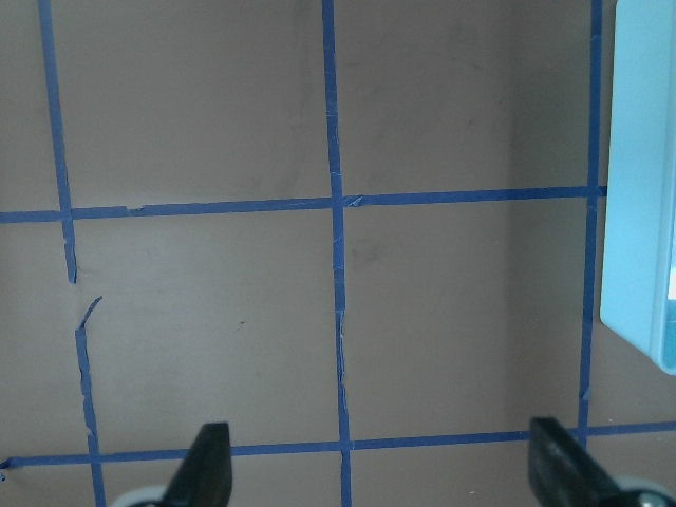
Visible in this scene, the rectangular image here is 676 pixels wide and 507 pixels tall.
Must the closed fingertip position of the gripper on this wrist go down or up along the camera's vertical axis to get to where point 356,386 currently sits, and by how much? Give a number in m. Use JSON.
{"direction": "down", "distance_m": 0.072}

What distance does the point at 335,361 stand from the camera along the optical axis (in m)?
0.48

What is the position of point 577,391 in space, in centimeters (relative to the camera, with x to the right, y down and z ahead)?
(23.6, 13.7, 48.9)

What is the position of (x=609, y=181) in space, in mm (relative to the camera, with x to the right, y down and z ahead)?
(249, -67, 452)

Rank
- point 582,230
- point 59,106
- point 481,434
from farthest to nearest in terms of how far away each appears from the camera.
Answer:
1. point 481,434
2. point 582,230
3. point 59,106

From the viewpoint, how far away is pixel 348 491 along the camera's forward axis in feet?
1.64

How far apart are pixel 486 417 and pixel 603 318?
5.85 inches

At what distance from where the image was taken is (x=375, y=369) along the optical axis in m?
0.48

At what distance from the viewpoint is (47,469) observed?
48.6 centimetres

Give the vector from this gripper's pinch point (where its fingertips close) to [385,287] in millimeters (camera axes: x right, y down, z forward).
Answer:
(31, -25, 306)

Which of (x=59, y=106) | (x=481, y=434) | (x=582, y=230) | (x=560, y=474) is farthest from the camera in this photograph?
(x=481, y=434)

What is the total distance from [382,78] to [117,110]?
23.6 cm

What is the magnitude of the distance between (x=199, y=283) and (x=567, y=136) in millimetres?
366

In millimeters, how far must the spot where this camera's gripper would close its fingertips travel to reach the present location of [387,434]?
354

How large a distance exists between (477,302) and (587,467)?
0.36 metres

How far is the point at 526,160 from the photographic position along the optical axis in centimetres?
45.1

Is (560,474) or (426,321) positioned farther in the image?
(426,321)

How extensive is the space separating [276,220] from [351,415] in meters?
0.21

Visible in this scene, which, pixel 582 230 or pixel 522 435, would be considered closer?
pixel 582 230

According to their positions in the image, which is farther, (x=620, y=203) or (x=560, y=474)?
(x=620, y=203)

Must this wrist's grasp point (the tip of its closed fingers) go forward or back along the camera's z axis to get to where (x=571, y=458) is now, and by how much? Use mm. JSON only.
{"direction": "back", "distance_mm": 41}

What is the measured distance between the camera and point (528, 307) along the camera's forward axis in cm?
47.4

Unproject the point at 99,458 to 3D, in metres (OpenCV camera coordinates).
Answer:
(-0.238, 0.204, 0.485)

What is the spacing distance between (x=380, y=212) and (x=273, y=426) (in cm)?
23.5

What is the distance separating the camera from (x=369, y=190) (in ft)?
1.48

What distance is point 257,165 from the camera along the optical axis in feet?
1.46

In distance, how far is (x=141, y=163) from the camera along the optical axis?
441 mm
